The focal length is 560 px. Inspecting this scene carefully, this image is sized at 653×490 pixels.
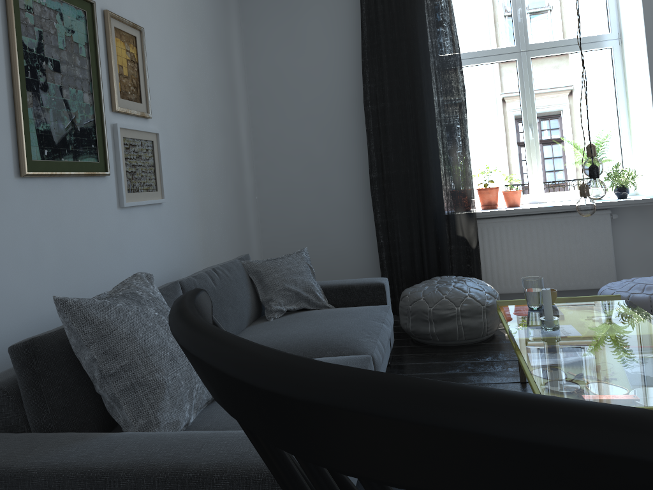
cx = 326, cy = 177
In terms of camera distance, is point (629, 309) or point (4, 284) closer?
point (4, 284)

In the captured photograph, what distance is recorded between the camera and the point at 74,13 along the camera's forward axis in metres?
2.50

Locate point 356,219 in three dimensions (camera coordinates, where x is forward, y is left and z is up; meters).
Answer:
(4.60, -0.24, -0.34)

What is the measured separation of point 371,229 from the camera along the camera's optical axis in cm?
458

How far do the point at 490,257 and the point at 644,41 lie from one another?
77.9 inches

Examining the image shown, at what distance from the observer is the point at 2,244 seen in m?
1.96

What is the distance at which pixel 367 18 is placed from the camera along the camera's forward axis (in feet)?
14.6

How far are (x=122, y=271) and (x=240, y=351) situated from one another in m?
2.62

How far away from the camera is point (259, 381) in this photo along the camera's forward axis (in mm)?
234

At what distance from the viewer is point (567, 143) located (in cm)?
474

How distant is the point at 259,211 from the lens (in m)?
4.76

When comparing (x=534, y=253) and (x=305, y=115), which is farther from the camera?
(x=305, y=115)

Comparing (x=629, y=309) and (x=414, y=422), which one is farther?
(x=629, y=309)

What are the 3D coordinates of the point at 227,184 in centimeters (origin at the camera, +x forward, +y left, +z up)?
(414, 73, -5)

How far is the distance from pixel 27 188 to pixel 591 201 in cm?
217

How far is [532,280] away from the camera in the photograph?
2652 mm

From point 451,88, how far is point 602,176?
155 cm

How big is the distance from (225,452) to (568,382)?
859 cm

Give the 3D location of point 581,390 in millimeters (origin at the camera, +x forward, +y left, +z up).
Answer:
(8417, -3828, -3188)

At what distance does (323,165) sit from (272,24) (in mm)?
1268

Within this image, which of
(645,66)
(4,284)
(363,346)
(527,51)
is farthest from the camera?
(527,51)

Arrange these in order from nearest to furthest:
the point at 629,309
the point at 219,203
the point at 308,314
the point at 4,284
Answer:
the point at 4,284 → the point at 308,314 → the point at 219,203 → the point at 629,309

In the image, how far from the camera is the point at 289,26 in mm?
4709
